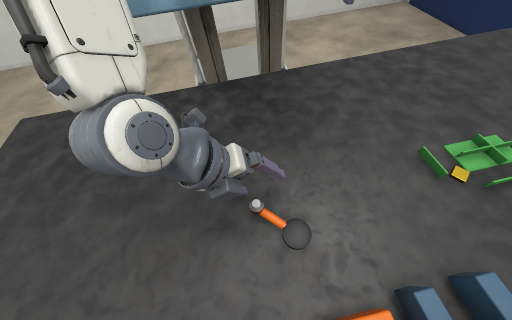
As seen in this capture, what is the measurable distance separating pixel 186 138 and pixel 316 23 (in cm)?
325.7

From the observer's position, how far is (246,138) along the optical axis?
1.552 feet

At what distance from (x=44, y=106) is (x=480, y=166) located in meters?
3.289

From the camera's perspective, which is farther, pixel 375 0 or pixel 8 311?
pixel 375 0

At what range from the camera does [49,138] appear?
523 mm

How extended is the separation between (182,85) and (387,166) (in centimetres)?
215.7

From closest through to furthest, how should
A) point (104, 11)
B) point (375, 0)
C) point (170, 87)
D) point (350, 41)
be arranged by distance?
point (104, 11) → point (170, 87) → point (350, 41) → point (375, 0)

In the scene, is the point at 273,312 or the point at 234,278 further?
the point at 234,278

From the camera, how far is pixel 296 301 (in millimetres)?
288

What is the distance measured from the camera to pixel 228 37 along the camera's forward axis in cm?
258.7

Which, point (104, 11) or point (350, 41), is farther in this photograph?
point (350, 41)

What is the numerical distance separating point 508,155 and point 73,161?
100.8 cm

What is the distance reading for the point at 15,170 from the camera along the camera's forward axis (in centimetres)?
46.9

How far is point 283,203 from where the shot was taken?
374mm

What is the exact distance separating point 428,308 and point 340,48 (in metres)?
2.650

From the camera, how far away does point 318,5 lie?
2652 mm

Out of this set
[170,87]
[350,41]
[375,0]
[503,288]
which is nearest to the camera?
[503,288]

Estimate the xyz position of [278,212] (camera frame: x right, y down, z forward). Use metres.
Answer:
(0.045, 0.104, 0.365)

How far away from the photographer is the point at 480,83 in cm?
52.2

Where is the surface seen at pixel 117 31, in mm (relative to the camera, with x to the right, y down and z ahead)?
(-101, -93, 133)

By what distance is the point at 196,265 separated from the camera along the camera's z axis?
0.324 metres

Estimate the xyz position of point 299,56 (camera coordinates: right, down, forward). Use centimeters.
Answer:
(52.1, -124.0, 220.0)

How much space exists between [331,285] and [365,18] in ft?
11.504
